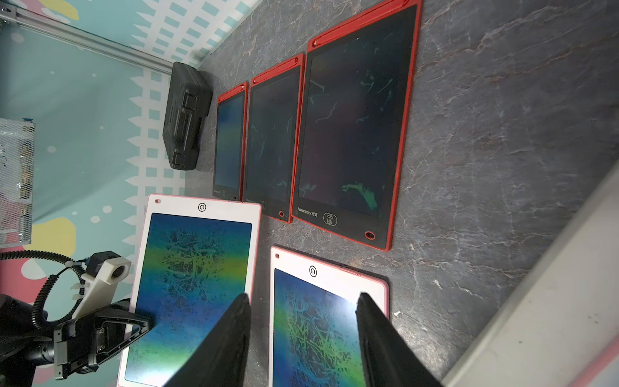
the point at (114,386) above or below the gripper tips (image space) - below
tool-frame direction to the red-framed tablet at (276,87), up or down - up
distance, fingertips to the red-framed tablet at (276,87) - 32.0 centimeters
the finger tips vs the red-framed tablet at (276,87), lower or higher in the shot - lower
